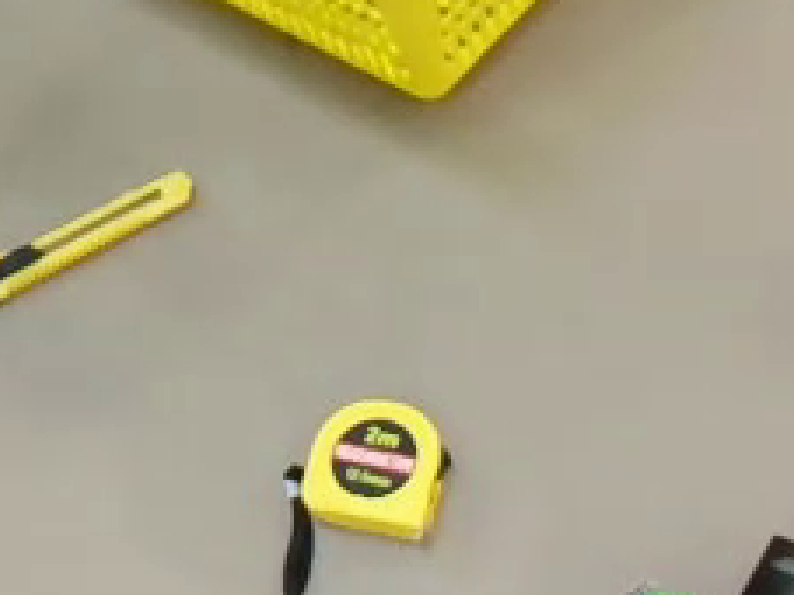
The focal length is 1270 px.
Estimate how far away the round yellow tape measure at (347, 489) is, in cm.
57.0
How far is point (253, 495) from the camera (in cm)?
57.9
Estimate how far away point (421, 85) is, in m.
0.661
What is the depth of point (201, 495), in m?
0.587
